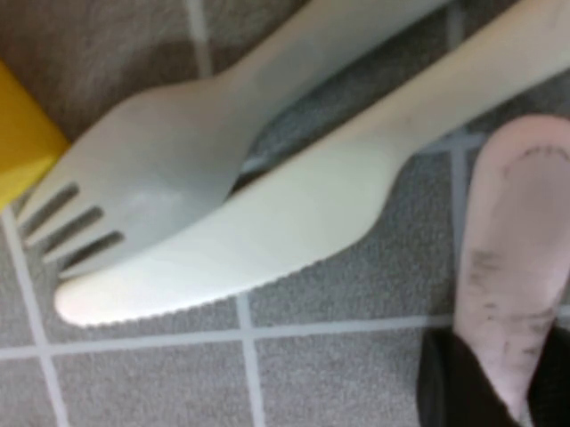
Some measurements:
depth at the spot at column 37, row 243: 116 mm
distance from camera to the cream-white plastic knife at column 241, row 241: 108 mm
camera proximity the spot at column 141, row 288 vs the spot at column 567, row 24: the spot at column 567, row 24
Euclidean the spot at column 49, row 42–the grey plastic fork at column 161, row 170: 32 mm
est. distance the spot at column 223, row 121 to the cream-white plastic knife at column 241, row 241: 24 mm
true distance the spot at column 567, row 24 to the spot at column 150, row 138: 74 mm
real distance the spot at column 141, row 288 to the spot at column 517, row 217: 75 mm
